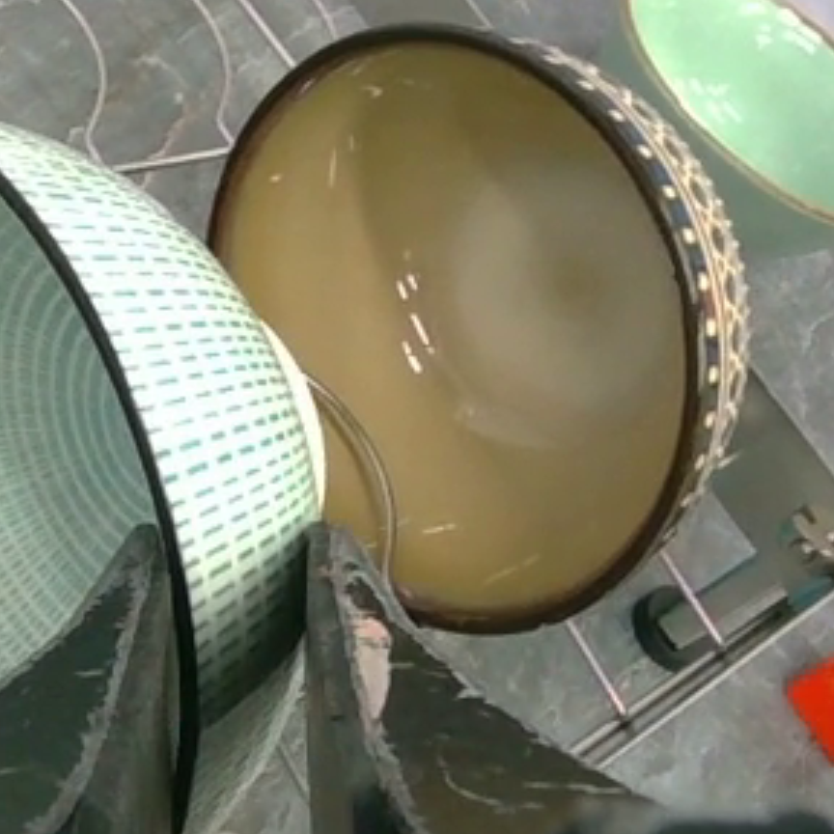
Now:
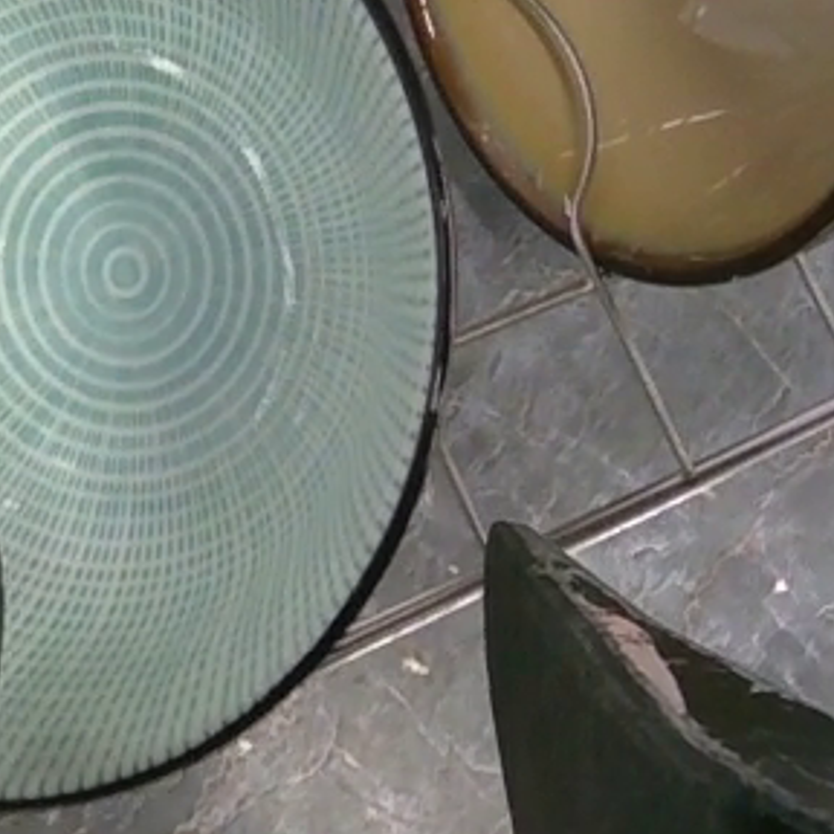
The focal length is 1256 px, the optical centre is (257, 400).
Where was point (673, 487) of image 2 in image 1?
out of view
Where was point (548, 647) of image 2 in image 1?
on the gripper
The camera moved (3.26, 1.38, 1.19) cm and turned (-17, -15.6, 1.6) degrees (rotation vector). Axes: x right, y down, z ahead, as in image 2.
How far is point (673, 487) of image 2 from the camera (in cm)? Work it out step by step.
Same point in image 1: out of view, so can't triangulate
Estimated depth ≈ 25.7 cm
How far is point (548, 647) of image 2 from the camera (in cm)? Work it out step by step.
Same point in image 1: it moves with the camera, so can't triangulate
Estimated depth ≈ 11.8 cm
